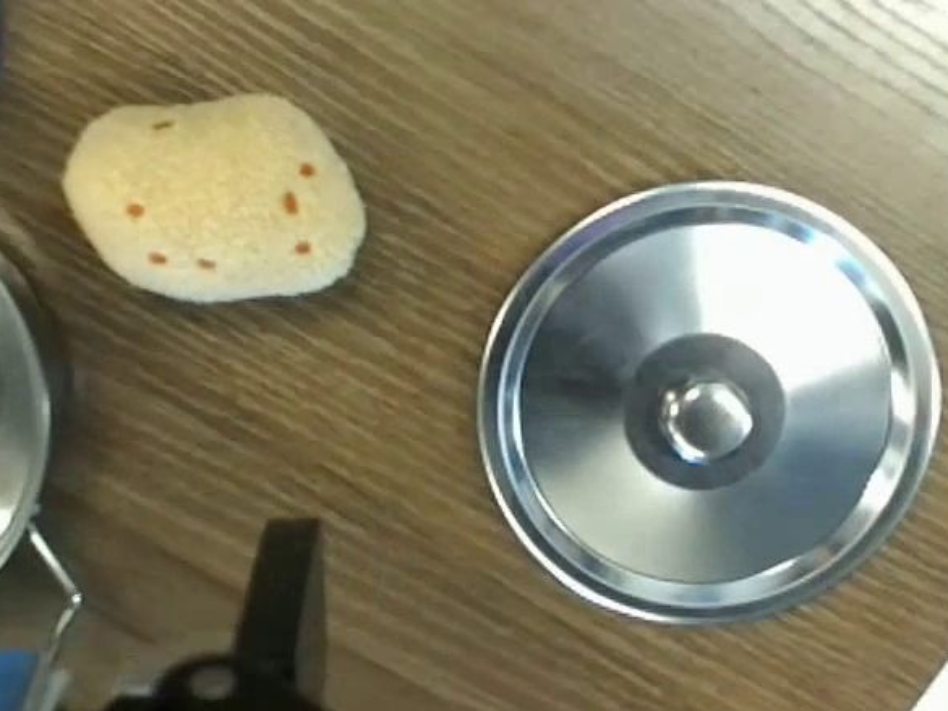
**Would a 20 cm slot accommodate the silver lid @ (605, 493) widthwise? Answer yes or no.**
yes

**What distance separates the silver lid @ (605, 493) from the camera? In cm, please.**
I'd say 27.1 cm.

